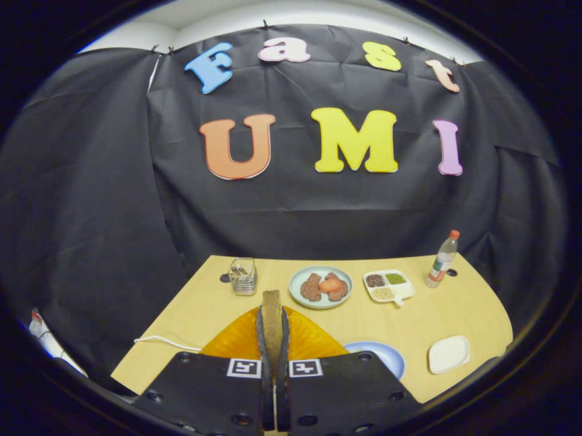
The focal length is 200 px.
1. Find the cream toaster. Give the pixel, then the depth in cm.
No cream toaster visible
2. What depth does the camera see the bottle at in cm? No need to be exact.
Approximately 47 centimeters
